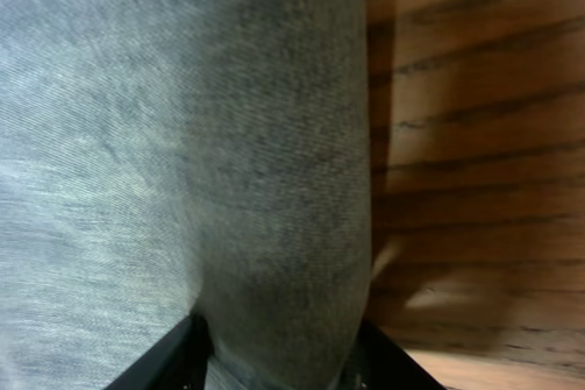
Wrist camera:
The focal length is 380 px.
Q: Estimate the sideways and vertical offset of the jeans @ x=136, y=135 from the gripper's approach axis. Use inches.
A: left by 1.4 in, up by 1.8 in
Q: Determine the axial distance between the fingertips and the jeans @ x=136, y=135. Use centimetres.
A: 2.1 cm
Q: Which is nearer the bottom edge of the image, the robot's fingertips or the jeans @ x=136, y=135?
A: the robot's fingertips
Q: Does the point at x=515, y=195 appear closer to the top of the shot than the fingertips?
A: yes
